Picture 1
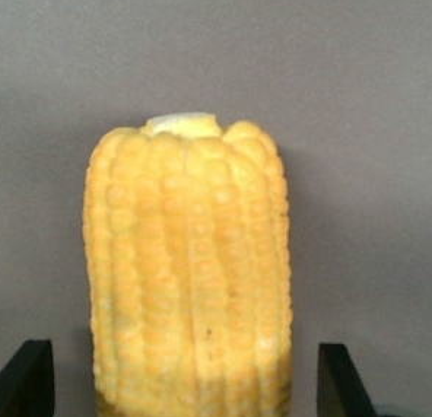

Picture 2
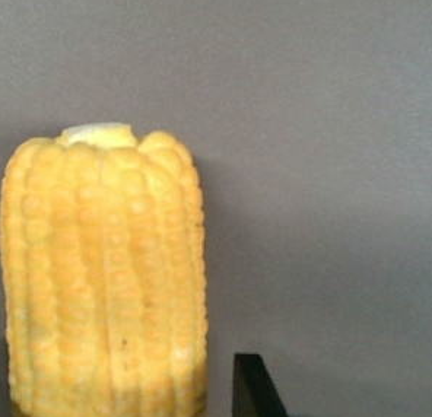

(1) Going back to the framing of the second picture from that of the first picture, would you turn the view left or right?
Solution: right
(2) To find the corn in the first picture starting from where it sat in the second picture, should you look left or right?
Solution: right
